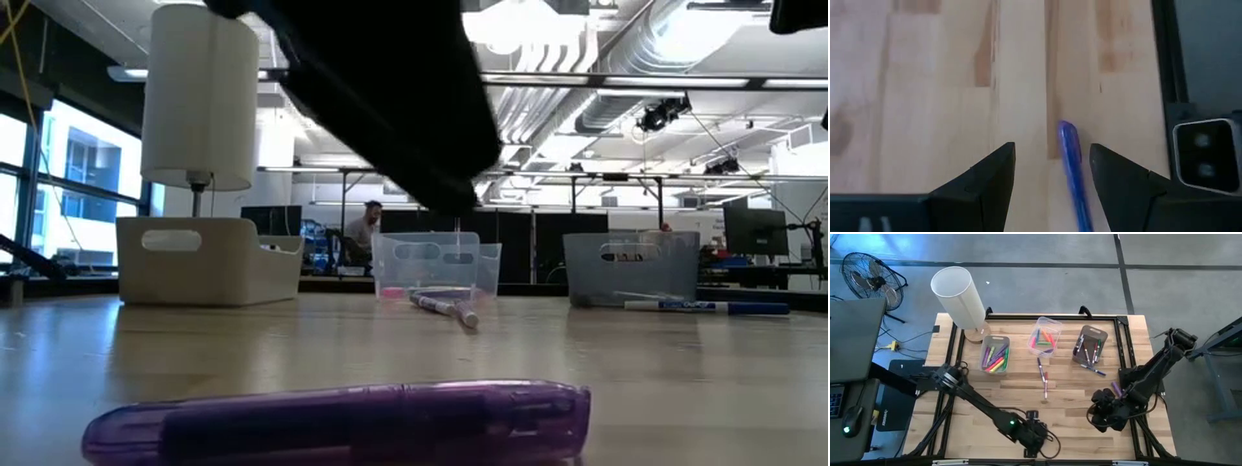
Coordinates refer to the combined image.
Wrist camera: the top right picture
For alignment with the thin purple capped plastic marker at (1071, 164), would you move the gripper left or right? Pretty sure it's right.
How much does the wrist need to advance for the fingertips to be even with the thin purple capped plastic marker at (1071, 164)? Still 30 millimeters.
